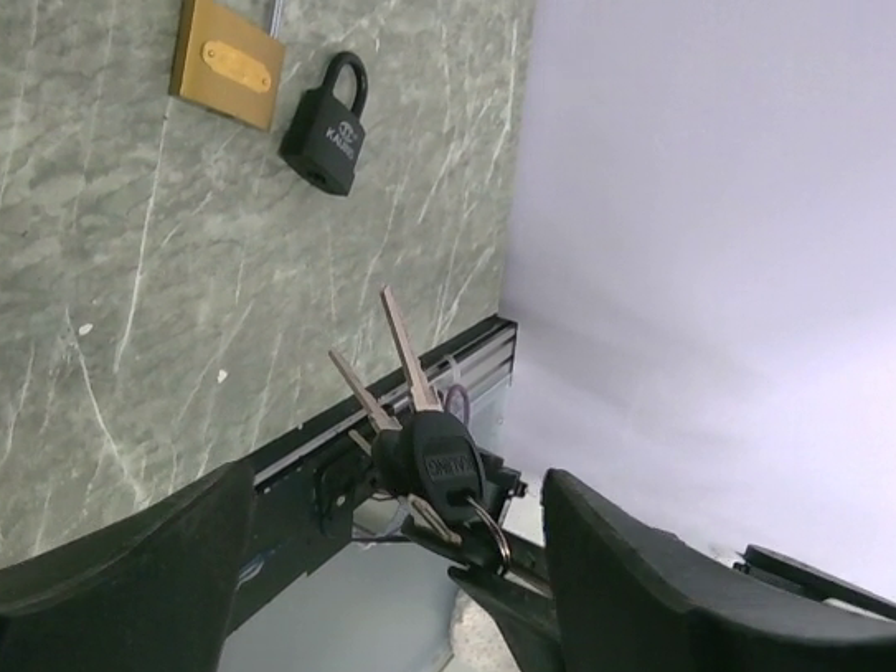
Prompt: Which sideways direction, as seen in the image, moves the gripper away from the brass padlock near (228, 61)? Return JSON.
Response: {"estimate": "right"}

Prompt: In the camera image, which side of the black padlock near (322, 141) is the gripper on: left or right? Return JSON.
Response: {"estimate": "right"}

